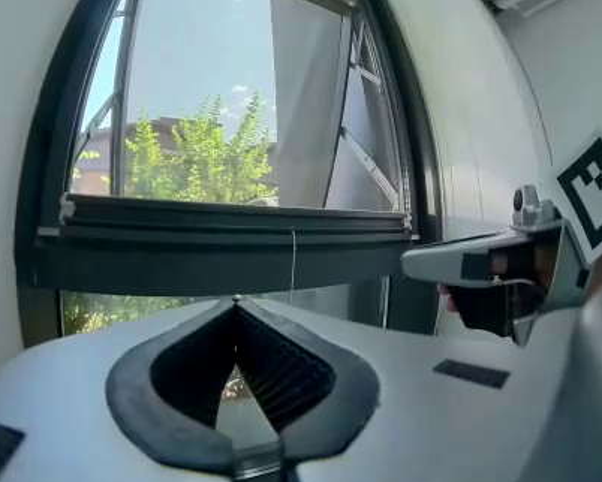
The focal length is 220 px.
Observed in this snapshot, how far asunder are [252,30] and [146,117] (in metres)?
0.384

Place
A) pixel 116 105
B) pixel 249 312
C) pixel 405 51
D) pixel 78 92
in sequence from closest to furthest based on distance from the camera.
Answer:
pixel 249 312, pixel 78 92, pixel 116 105, pixel 405 51

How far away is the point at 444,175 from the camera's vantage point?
1.671ft

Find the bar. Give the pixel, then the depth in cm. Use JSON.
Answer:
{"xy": [232, 246], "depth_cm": 31.1}

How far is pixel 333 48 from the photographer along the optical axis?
1.915ft

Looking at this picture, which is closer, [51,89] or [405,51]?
[51,89]

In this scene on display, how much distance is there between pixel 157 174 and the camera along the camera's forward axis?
485 mm

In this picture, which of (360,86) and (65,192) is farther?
(360,86)

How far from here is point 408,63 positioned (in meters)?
0.498

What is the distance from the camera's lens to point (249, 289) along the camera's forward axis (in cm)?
33.3

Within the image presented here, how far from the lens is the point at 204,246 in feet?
0.951

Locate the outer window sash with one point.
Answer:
(315, 98)

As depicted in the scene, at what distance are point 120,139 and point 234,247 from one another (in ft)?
1.416

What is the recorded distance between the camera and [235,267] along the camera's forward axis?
1.042 ft

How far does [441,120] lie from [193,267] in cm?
62.3

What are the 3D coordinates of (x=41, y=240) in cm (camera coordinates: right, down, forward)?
(-31.3, 2.0, 16.8)

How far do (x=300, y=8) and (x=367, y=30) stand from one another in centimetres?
21.9

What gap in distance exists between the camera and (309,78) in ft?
1.908

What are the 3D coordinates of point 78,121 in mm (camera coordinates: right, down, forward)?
(-294, -152, 180)
